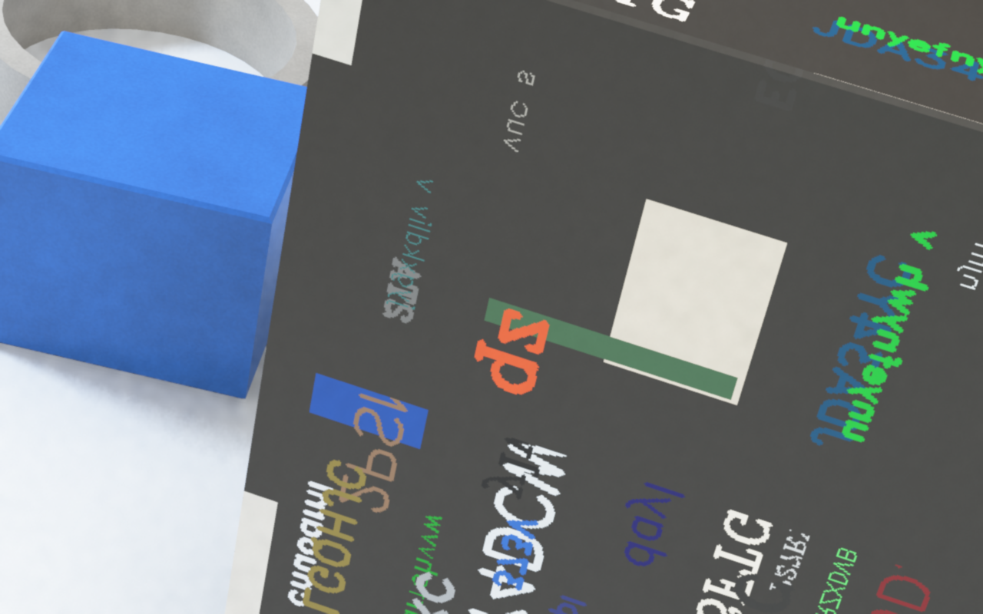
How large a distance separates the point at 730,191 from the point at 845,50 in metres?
0.03

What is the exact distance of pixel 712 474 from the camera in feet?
1.18

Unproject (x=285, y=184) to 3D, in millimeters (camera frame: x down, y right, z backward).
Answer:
(-27, -45, -490)

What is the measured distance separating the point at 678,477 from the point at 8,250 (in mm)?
191

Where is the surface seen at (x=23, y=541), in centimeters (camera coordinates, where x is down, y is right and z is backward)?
(4.7, -9.4, -45.5)

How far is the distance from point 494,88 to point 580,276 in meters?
0.03

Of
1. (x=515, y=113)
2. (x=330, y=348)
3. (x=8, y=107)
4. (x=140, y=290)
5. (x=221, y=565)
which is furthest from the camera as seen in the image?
(x=8, y=107)

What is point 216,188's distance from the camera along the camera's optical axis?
1.585 ft

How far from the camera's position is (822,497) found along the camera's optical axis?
0.35 meters

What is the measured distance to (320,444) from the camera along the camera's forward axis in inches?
14.89

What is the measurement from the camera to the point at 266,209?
48.0 cm

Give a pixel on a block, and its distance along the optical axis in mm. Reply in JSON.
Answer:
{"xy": [145, 212], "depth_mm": 480}

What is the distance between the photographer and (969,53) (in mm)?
333

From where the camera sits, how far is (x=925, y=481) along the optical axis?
0.35 meters

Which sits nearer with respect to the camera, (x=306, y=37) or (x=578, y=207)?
(x=578, y=207)

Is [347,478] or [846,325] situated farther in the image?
[347,478]

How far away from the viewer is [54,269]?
492mm
